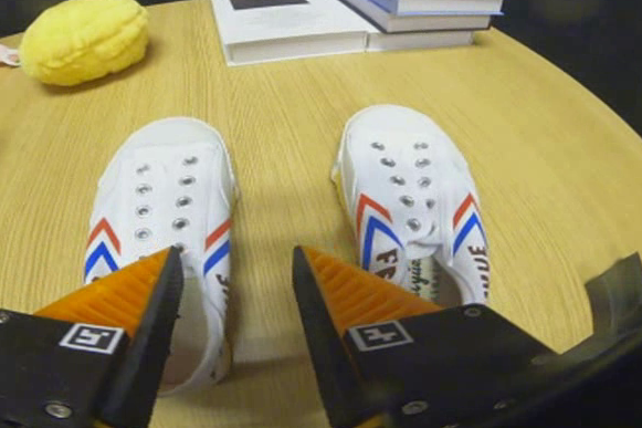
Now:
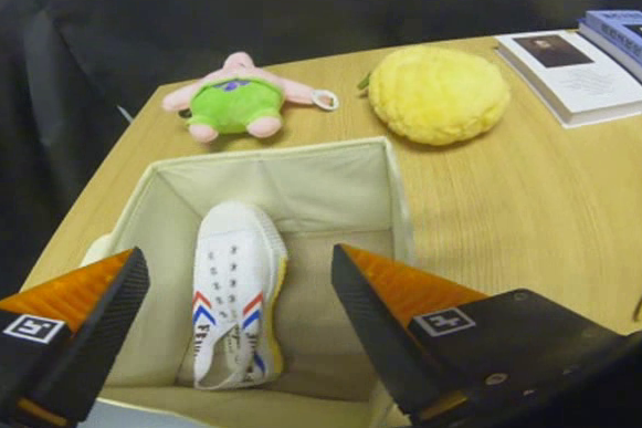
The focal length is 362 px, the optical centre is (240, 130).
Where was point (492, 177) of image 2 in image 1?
[102, 112]
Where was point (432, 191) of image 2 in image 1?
[36, 133]
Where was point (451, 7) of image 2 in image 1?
out of view
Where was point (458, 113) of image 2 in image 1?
[56, 45]
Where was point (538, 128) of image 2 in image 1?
[193, 67]
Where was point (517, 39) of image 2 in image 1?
out of view
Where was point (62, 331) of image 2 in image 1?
on the gripper
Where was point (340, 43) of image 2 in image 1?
hidden
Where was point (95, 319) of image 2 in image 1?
on the gripper
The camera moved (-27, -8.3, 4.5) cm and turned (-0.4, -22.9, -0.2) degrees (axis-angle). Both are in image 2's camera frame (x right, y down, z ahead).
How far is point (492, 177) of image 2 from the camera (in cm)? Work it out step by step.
In image 1: (102, 112)
Lens distortion: too large to triangulate
Estimated depth ≈ 32.8 cm
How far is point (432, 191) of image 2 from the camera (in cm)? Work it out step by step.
In image 1: (36, 133)
Lens distortion: too large to triangulate
Estimated depth ≈ 34.5 cm
